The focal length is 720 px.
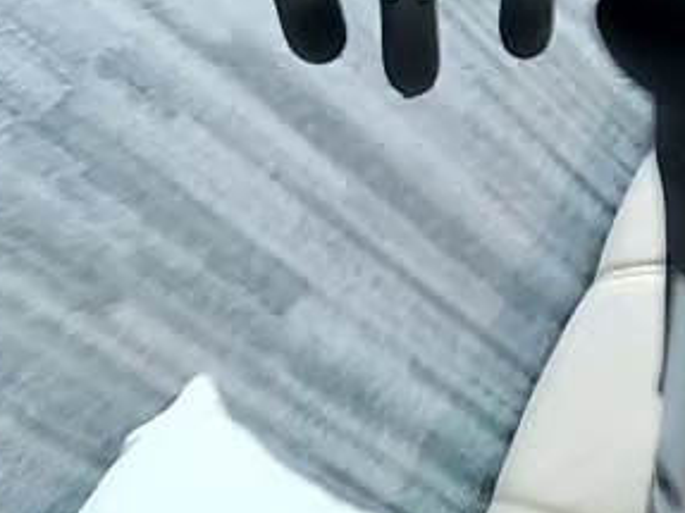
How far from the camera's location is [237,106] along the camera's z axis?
56.6 centimetres

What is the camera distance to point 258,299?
0.563 metres

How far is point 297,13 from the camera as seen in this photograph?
171 millimetres

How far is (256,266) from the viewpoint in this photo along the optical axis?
1.847 ft

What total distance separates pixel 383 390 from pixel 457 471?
0.098 metres

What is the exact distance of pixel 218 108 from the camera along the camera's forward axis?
56.0cm

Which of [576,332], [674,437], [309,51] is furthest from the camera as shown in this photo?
[576,332]

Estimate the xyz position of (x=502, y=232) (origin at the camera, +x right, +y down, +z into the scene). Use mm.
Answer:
(149, -22, 661)

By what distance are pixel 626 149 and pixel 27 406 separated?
0.592 m

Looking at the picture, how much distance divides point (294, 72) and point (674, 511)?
1.755ft

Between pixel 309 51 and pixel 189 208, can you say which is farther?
pixel 189 208

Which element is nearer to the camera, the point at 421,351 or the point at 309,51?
the point at 309,51

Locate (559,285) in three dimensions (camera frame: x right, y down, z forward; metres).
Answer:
(0.212, 0.028, 0.686)

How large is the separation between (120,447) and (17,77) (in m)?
0.248

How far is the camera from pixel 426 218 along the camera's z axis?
0.627 m

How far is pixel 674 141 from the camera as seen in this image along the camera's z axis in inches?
2.47

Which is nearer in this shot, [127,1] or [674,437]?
[674,437]

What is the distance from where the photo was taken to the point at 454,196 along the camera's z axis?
640 millimetres

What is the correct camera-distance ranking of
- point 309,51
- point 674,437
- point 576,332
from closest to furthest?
point 674,437 < point 309,51 < point 576,332

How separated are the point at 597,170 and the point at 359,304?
0.309 m

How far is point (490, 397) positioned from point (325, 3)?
1.697 ft

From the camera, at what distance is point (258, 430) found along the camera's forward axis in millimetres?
561

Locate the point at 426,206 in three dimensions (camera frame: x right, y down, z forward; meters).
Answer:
(0.074, -0.044, 0.628)
